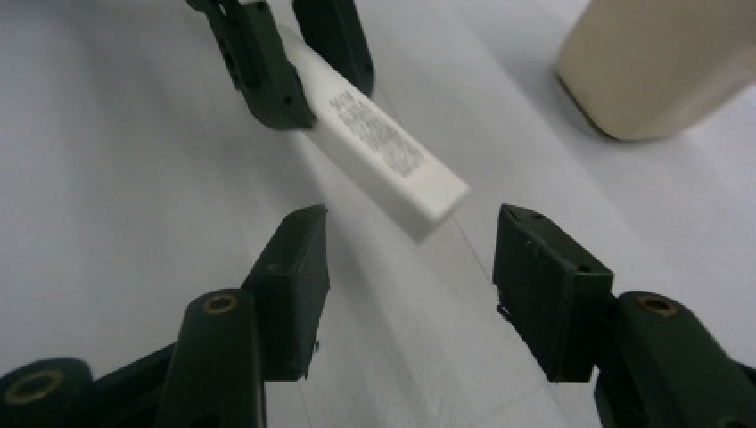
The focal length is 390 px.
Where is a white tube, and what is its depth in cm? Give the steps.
Location: (389, 164)
Endpoints: (330, 160), (376, 108)
Size in the image = √((376 − 330)² + (160 − 108)²) = 69 px
Actual size ≈ 2.3 cm
Distance from the camera = focal length × actual size ÷ size in the image = 390 × 2.3 ÷ 69 = 13.0 cm
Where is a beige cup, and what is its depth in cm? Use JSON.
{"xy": [657, 59], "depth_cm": 19.2}
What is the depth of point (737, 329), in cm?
18.7
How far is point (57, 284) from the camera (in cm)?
14.3
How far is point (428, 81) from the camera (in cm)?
23.6
